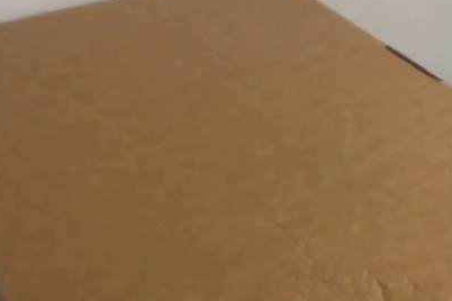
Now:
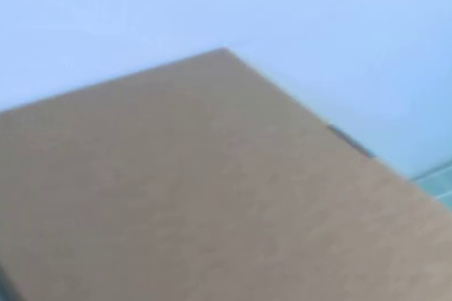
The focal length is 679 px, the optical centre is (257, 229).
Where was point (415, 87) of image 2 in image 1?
[450, 29]
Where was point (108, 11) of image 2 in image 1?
out of view
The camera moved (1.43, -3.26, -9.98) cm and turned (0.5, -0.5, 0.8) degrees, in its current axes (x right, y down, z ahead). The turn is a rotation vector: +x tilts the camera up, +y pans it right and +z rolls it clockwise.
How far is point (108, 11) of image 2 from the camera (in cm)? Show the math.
Same point in image 1: out of view, so can't triangulate
Estimated depth ~ 52.6 cm
